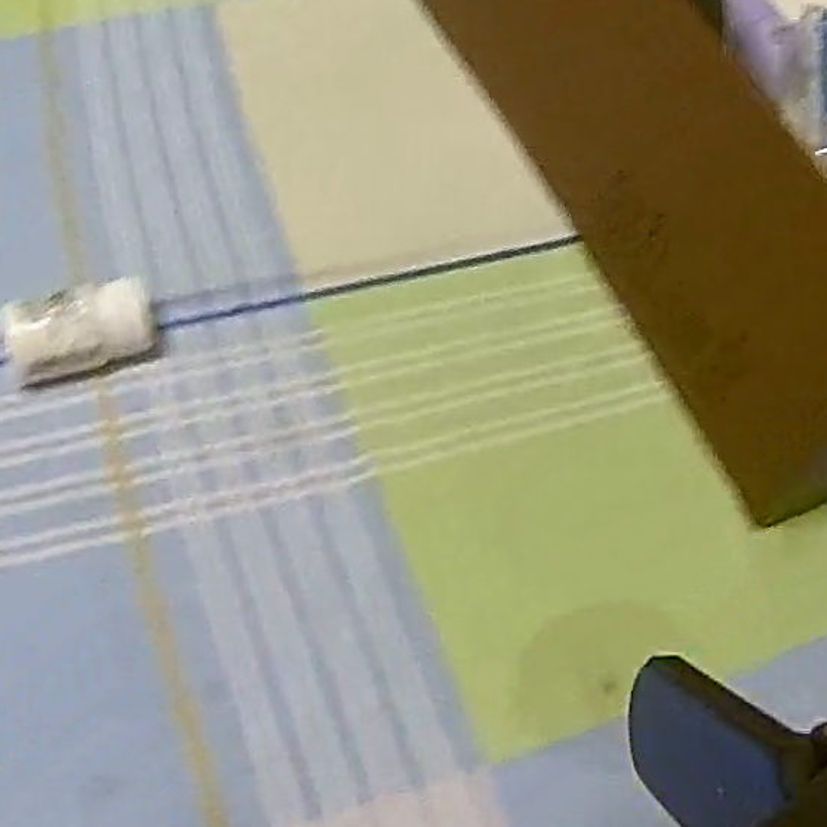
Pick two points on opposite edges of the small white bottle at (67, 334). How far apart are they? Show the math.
Actual size ≈ 5.1 cm
Edge pixels: (4, 352), (155, 311)
Size in pixels = √((155 − 4)² + (352 − 311)²) = 156 px
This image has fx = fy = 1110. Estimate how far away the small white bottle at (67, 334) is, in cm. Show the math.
Depth = focal length × actual size / size in pixels = 1110 × 5.1 / 156 = 36.3 cm
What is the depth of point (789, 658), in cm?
31.3
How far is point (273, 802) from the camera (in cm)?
28.6
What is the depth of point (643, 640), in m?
0.317
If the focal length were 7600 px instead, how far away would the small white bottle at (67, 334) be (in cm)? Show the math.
Depth = focal length × actual size / size in pixels = 7600 × 5.1 / 156 = 248.5 cm
